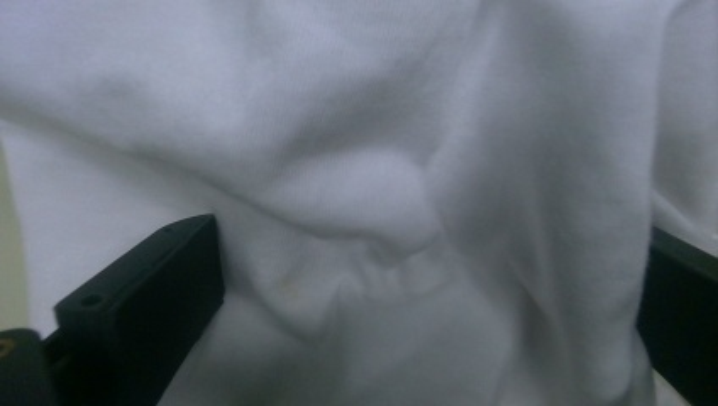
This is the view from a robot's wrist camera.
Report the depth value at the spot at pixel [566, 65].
0.074 m
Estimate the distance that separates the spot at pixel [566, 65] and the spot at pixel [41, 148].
0.125 m
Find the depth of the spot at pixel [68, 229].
0.094 m
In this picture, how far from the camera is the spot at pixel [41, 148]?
0.093 m
